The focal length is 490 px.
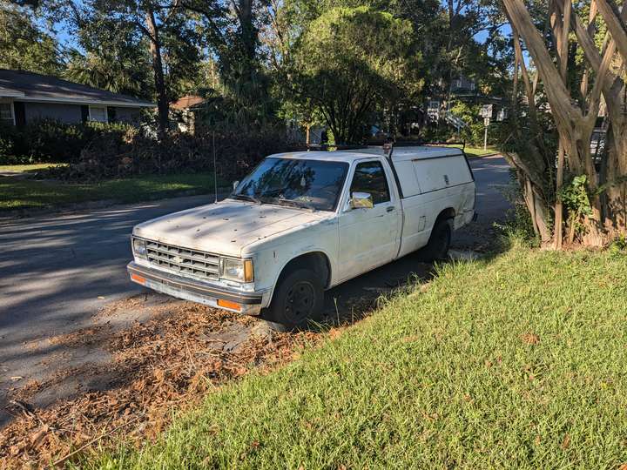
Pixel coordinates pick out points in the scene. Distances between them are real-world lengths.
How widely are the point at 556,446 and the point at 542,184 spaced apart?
5247 mm

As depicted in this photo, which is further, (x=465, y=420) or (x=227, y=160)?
(x=227, y=160)

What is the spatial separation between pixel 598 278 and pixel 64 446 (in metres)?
5.66

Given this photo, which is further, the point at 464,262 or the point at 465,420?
the point at 464,262

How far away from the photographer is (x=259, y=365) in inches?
169

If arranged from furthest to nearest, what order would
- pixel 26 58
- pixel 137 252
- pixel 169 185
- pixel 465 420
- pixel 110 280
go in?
1. pixel 26 58
2. pixel 169 185
3. pixel 110 280
4. pixel 137 252
5. pixel 465 420

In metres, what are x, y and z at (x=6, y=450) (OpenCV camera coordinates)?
(-2.00, 1.41, 3.21)

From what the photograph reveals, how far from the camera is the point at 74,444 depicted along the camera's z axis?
3182 mm

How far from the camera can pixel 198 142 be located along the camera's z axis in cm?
1997

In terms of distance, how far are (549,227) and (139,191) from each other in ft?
36.8

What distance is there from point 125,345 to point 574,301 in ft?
14.8

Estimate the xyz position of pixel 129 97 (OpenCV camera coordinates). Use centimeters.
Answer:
(-1149, -861, 3064)

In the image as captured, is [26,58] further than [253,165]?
Yes

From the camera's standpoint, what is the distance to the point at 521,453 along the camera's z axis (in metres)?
2.78

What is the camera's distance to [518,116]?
24.9 feet

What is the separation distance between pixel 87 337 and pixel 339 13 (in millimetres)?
20458

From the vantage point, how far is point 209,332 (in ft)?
16.5

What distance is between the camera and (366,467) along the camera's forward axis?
106 inches

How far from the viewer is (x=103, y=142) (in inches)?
711

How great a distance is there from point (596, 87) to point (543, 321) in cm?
355

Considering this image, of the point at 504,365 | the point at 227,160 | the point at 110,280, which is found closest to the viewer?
the point at 504,365

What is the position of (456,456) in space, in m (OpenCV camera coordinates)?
(0.81, 1.25, 2.78)

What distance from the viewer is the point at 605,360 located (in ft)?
12.5
